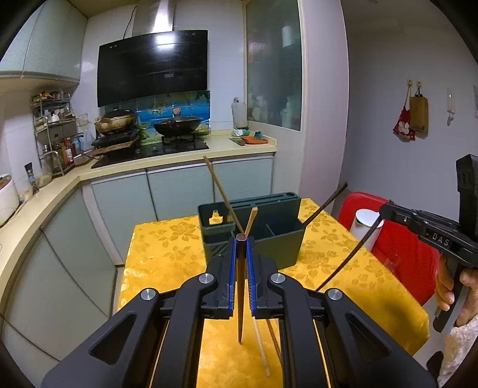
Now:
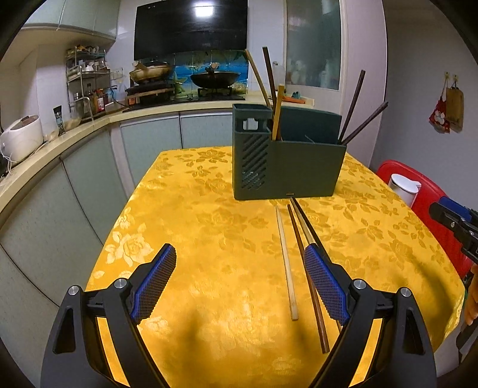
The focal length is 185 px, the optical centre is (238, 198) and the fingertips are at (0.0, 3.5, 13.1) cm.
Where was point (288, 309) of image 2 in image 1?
[263, 370]
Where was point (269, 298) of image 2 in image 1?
[249, 365]
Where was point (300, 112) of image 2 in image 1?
[261, 208]
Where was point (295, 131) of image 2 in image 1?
[257, 223]
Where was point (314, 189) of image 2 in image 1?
[278, 265]
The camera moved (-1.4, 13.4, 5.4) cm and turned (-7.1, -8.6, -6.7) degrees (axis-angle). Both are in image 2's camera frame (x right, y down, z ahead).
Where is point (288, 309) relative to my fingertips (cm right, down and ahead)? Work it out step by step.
Match in image 1: (263, 370)
Lens distortion: too large to triangulate
Estimated depth ≈ 17.0 cm
Right of the camera ≈ 5.5 cm
Down from the camera ≈ 12.2 cm
From the fingertips = (right, down, depth) − fingertips = (5.5, 12.2, 17.0) − (0.0, 3.5, 13.1) = (5.5, 8.7, 3.9) cm
Would the fingertips close on that exact spot? no
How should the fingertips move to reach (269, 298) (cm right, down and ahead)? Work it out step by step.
Match in image 1: (249, 365)
Lens distortion: too large to triangulate
Estimated depth ≈ 18.2 cm
Right of the camera ≈ 3.5 cm
Down from the camera ≈ 11.2 cm
From the fingertips = (right, down, depth) − fingertips = (3.5, 11.2, 18.2) − (0.0, 3.5, 13.1) = (3.5, 7.7, 5.1) cm
Would the fingertips close on that exact spot? no
